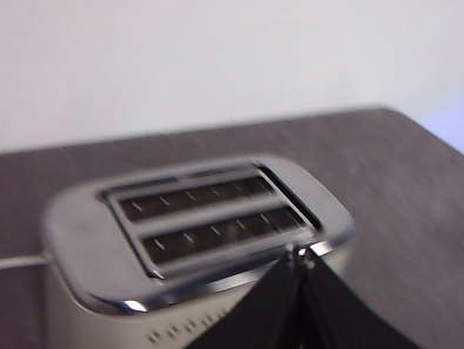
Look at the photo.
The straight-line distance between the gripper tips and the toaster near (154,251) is 29 cm.
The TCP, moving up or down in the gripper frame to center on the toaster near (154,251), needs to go 13 cm down.
